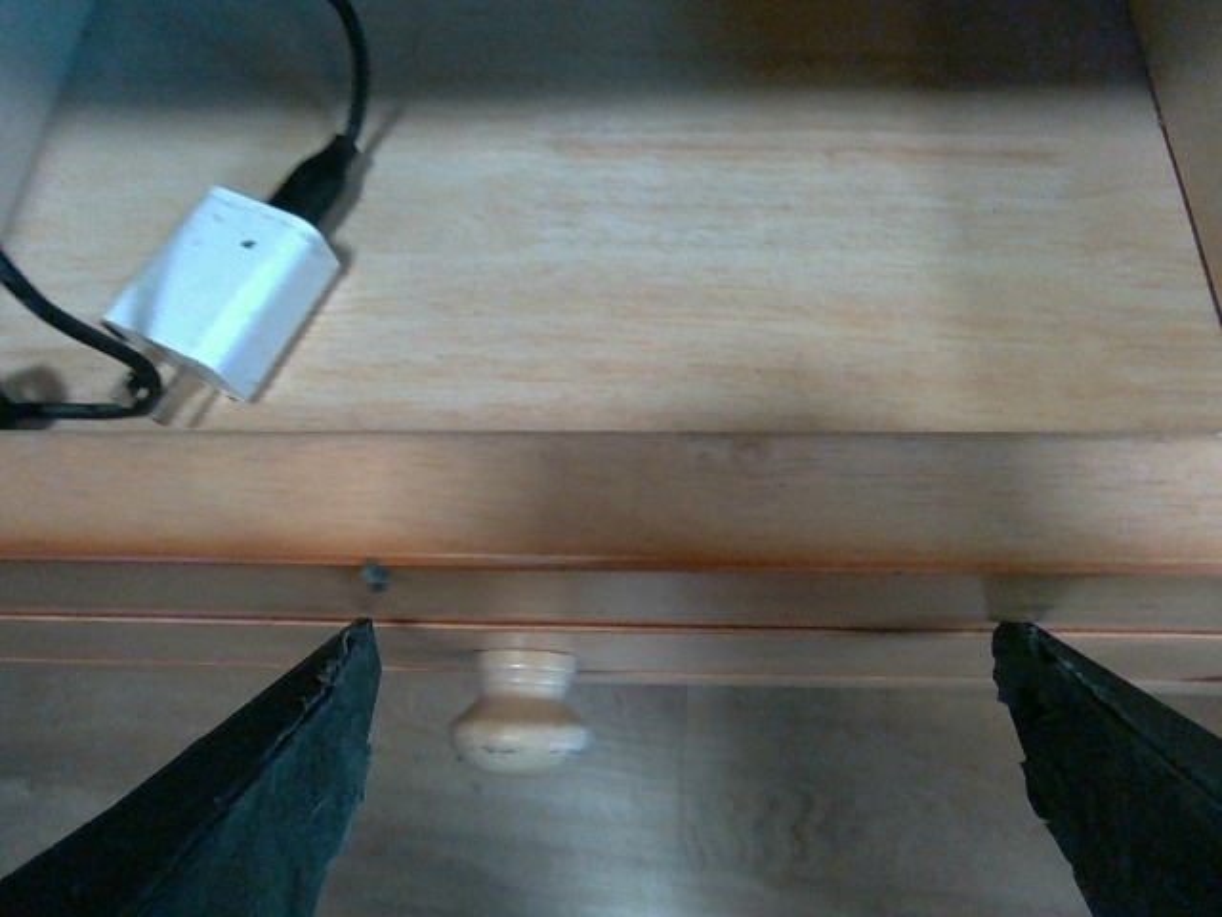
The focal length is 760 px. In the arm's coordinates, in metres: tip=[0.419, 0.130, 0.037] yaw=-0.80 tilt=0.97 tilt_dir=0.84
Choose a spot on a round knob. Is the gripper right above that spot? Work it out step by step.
Round knob: pixel (522, 703)
Where the gripper would land: (671, 637)
Error right in the image ≈ -0.023 m
Error up in the image ≈ -0.006 m
Image right, in the arm's axes = (cos(yaw), sin(yaw)) = (cos(-0.80), sin(-0.80)) = (0.697, -0.717)
Image up, in the arm's axes = (-sin(yaw), cos(yaw)) = (0.717, 0.697)
Move = error right × image right + error up × image up = -0.023 × (0.697, -0.717) + (-0.006) × (0.717, 0.697) = (-0.020, 0.012) m
Target = tip + move = (0.419, 0.130) + (-0.020, 0.012) = (0.399, 0.142) m
Distance to move = √((-0.020)² + 0.012²) = 0.023 m
Lined up (within 0.02 m)? 0.023 ≥ 0.02, so no
